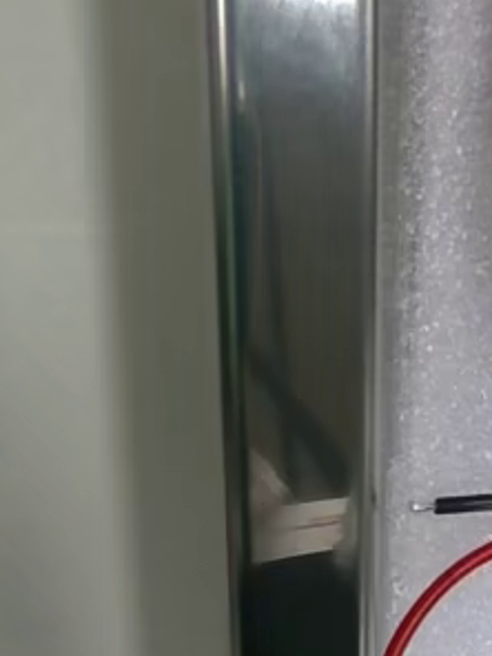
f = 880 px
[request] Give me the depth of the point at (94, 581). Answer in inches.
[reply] 4.4
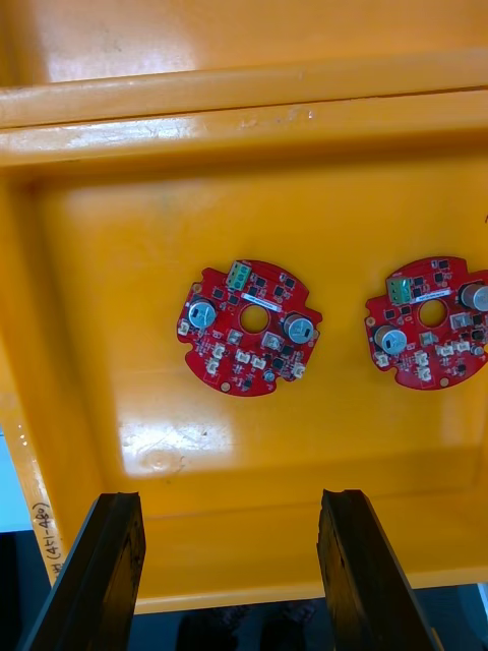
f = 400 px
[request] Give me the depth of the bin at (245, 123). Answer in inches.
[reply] 6.8
